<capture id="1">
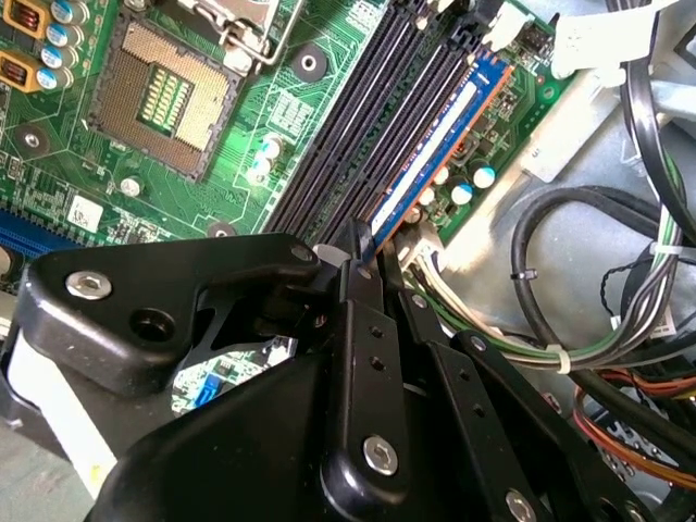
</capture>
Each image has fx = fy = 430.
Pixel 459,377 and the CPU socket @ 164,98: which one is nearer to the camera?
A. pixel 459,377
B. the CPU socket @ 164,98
A

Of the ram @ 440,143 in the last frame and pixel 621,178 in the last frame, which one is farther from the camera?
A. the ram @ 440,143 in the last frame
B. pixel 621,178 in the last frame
B

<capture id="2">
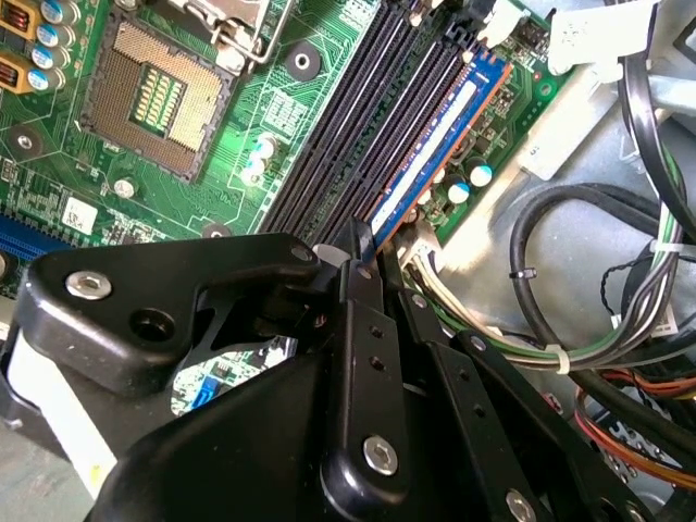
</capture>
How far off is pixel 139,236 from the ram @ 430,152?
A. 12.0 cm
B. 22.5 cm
A

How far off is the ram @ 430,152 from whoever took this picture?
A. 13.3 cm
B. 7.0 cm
A

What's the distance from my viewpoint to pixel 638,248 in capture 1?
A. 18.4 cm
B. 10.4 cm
A

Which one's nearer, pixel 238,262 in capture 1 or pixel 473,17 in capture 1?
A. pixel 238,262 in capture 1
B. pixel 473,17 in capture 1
A

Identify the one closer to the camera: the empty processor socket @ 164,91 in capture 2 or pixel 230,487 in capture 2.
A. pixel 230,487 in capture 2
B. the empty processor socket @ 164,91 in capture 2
A

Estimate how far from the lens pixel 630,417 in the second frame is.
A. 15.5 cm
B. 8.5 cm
A

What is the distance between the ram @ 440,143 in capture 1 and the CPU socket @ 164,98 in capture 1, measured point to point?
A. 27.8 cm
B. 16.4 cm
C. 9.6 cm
C

